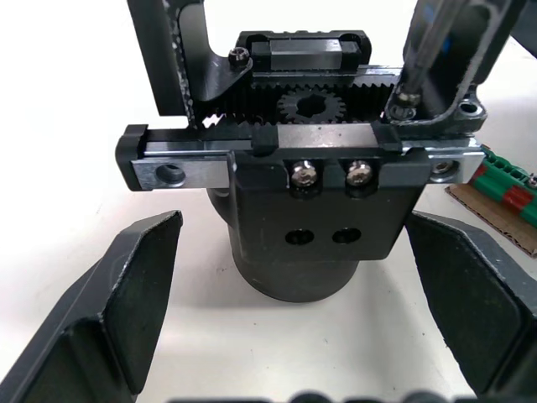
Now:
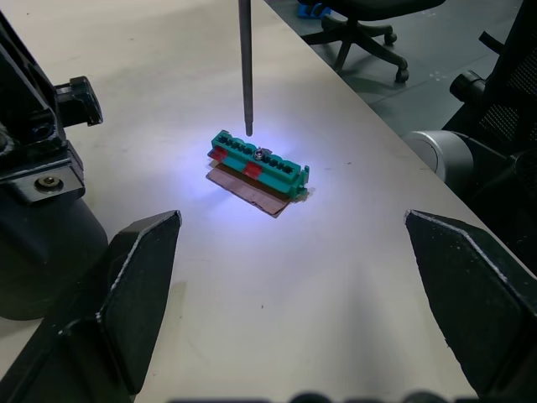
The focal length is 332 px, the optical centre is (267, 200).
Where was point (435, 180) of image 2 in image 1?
out of view
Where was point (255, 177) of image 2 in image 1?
[520, 206]
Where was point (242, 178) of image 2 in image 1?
[494, 202]
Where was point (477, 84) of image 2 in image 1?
out of view
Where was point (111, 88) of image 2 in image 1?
hidden
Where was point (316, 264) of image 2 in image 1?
out of view
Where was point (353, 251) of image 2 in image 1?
out of view
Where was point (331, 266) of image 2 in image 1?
out of view
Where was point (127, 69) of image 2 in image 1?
hidden
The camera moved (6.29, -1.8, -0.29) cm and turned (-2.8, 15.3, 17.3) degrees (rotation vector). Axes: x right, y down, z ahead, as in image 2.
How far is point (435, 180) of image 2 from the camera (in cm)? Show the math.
Same point in image 1: out of view, so can't triangulate
Depth by eye ≈ 15.5 cm
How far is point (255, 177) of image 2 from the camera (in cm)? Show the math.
Same point in image 1: (520, 206)
Lens distortion: too large to triangulate
Depth by eye ≈ 15.1 cm
